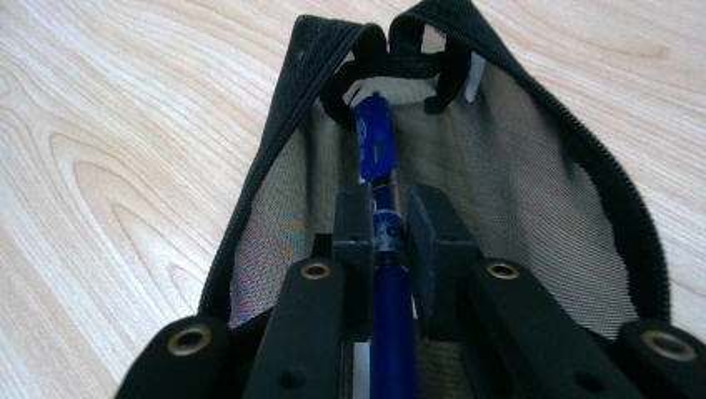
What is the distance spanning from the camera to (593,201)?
0.150m

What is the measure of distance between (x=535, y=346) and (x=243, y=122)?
171 mm

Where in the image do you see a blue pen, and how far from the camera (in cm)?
[383, 250], 10.1 cm

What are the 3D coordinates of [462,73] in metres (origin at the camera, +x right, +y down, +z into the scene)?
(0.046, -0.053, 0.150)

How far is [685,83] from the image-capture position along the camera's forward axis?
0.163m

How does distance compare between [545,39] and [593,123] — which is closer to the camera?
[593,123]

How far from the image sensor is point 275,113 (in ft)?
0.346

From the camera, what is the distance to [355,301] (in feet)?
0.264

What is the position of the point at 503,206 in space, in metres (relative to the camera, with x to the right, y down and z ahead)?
(0.065, 0.003, 0.154)

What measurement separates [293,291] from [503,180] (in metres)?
0.123

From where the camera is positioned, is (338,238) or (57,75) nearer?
(338,238)

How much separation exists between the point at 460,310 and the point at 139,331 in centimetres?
14.4

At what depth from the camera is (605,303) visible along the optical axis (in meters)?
0.122

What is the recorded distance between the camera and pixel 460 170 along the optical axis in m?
0.163

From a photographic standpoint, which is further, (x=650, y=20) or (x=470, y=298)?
(x=650, y=20)

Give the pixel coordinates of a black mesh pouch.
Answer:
(518, 158)

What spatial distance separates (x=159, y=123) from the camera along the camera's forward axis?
19.6cm

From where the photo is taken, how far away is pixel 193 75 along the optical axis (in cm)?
20.5
